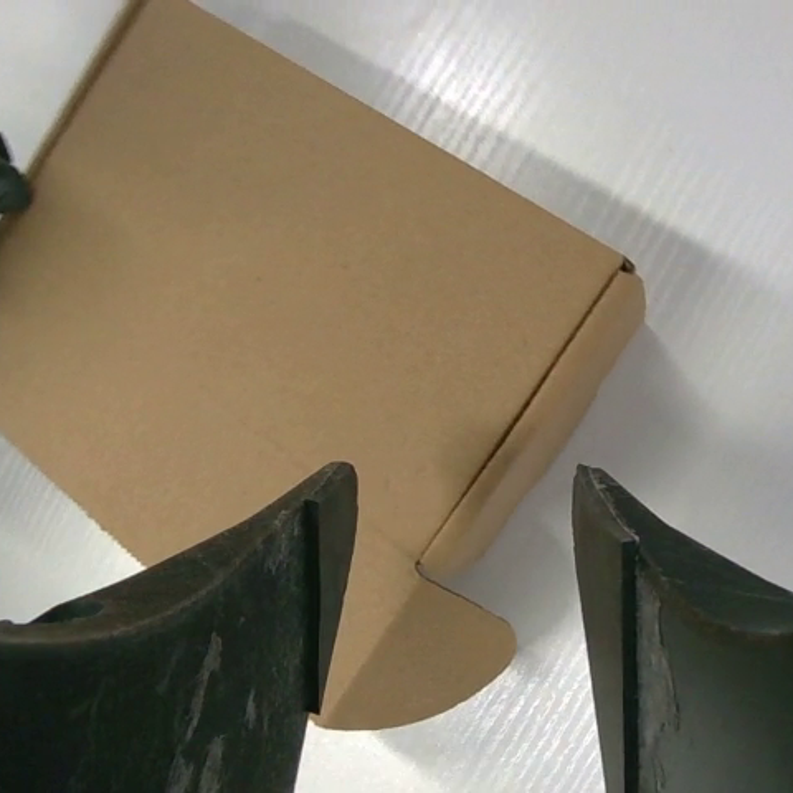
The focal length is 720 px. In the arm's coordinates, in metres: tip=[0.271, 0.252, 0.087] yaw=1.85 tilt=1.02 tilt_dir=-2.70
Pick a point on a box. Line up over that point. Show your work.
Box: pixel (270, 298)
Where the gripper would land: (495, 483)
Offset right in the picture ≈ -0.063 m
Offset up in the picture ≈ 0.050 m
Picture right, in the arm's axes = (cos(yaw), sin(yaw)) = (cos(1.85), sin(1.85)) = (-0.276, 0.961)
Picture up, in the arm's axes = (-sin(yaw), cos(yaw)) = (-0.961, -0.276)
Move = offset right * picture right + offset up * picture up = -0.063 * (-0.276, 0.961) + 0.050 * (-0.961, -0.276) = (-0.031, -0.074) m
Target = tip + move = (0.271, 0.252) + (-0.031, -0.074) = (0.240, 0.178) m
Length of the move = sqrt((-0.031)^2 + (-0.074)^2) = 0.080 m
Lined up to begin with (within 0.02 m)? 0.080 >= 0.02, so no
